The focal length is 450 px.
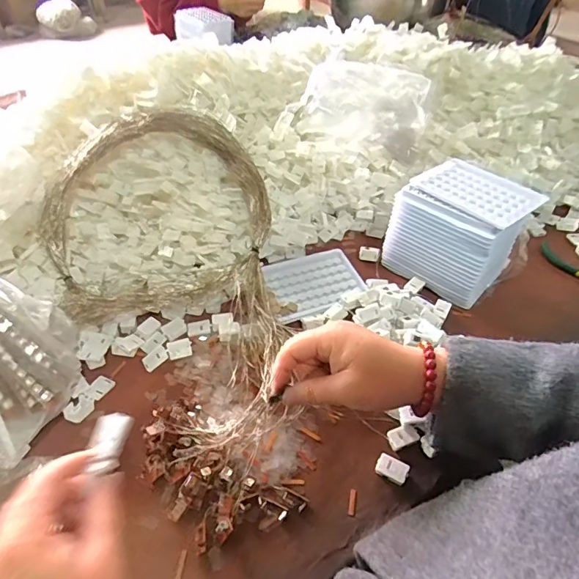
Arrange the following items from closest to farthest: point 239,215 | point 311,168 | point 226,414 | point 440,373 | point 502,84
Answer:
1. point 440,373
2. point 226,414
3. point 239,215
4. point 311,168
5. point 502,84

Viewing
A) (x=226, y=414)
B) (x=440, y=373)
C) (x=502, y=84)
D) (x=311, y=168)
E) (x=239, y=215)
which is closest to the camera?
(x=440, y=373)

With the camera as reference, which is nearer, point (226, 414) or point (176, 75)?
point (226, 414)

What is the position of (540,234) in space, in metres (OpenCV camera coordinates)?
(0.383, -0.083, 0.693)

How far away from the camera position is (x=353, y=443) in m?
0.44

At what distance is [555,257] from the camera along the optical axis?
63.7 cm

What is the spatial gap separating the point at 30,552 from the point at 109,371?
0.27 meters

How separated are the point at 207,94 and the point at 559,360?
0.65 meters

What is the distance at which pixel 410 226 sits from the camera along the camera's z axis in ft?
1.85

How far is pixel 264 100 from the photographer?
0.77 meters

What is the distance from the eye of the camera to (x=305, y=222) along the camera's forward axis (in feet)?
2.17

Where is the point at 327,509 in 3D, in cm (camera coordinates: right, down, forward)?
(3.3, 19.1, 39.5)

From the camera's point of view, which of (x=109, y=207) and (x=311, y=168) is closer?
(x=109, y=207)

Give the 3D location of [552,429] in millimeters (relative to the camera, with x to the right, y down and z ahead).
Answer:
(187, 99, 321)

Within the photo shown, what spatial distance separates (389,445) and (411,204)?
28.4 centimetres

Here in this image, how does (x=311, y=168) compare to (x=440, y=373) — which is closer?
(x=440, y=373)

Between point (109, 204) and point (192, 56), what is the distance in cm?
32.6

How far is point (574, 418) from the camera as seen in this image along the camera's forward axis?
1.046 ft

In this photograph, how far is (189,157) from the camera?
2.150ft

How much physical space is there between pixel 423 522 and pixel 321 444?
0.14 meters

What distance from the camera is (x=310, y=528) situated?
1.253ft

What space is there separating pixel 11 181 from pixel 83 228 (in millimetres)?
96

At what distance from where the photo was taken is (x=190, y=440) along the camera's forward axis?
0.42m
